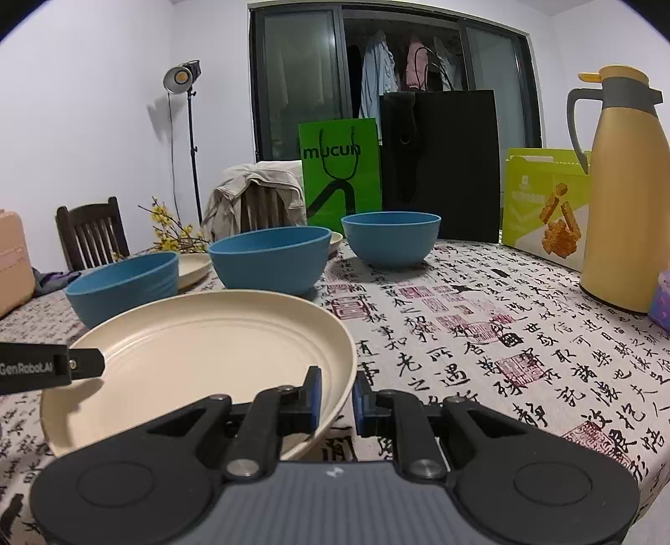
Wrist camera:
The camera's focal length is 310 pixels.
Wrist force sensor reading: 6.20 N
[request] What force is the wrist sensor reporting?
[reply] 6.20 N
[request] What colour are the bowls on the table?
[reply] Blue
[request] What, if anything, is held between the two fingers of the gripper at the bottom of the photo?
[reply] Nothing
[request] How much distance separates the camera from the calligraphy tablecloth at (503, 336), in mm? Just the number.
[reply] 252
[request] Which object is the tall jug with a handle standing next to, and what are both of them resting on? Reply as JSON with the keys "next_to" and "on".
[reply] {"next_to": "yellow-green box", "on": "table"}
[request] distance from point (405, 507) to the calligraphy tablecloth at (503, 336), in mm? Just the number.
[reply] 249
